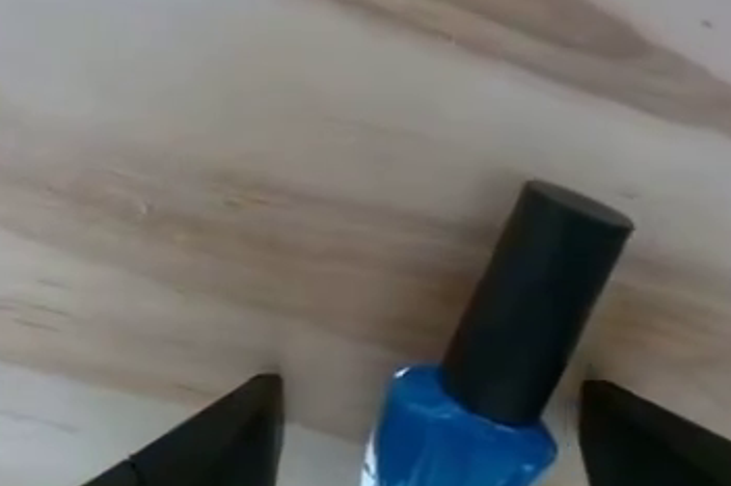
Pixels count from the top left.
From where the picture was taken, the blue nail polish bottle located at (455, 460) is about 9cm away.
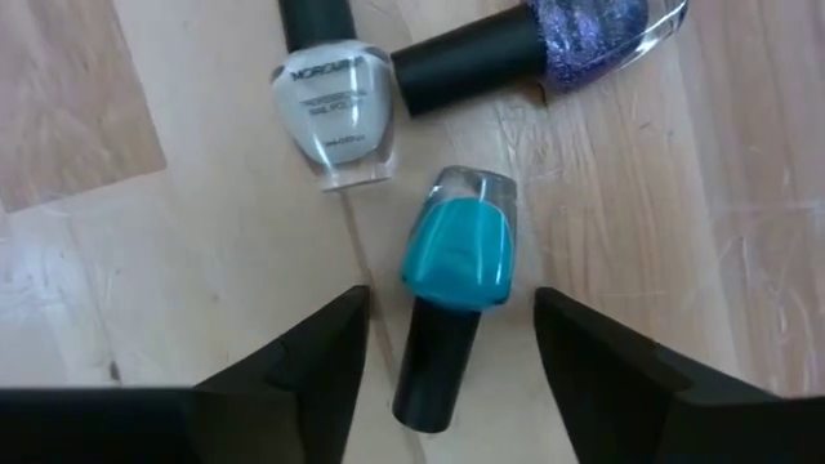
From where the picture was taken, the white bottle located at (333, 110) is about 9cm away.
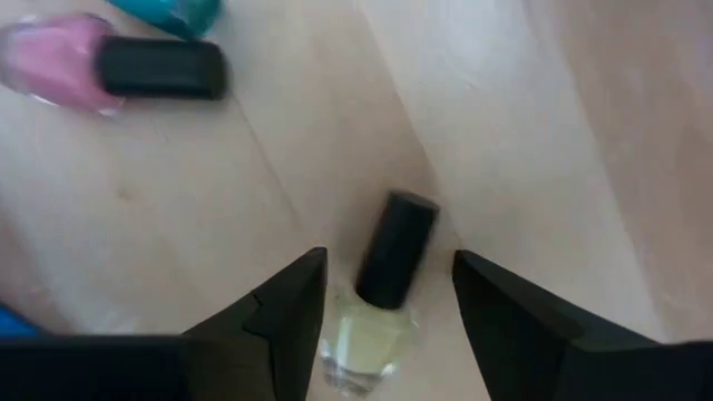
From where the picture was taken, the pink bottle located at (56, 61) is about 10cm away.
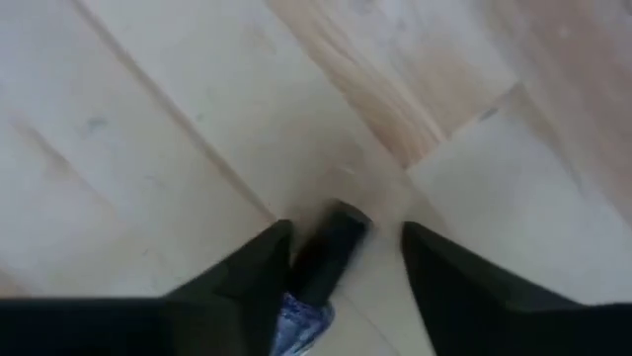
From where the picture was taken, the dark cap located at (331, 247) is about 10cm away.
